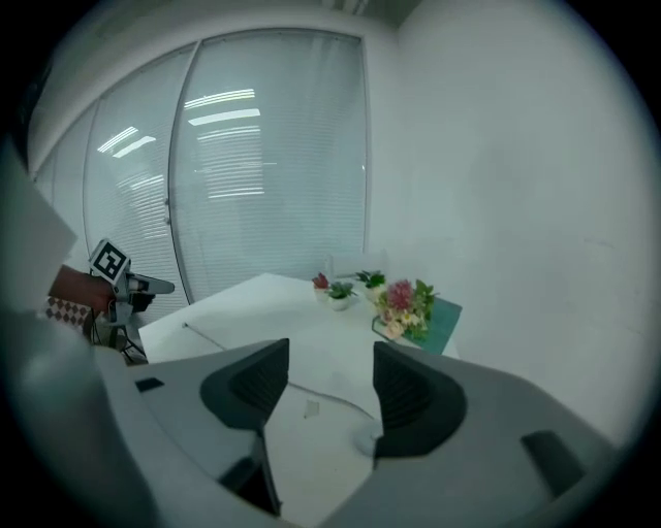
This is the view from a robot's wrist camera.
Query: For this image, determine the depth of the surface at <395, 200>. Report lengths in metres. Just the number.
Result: 0.850
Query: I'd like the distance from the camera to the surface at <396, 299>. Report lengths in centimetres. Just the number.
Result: 32.8
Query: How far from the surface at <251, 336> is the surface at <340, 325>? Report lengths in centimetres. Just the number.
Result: 23.3
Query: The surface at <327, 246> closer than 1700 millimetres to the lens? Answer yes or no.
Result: Yes.
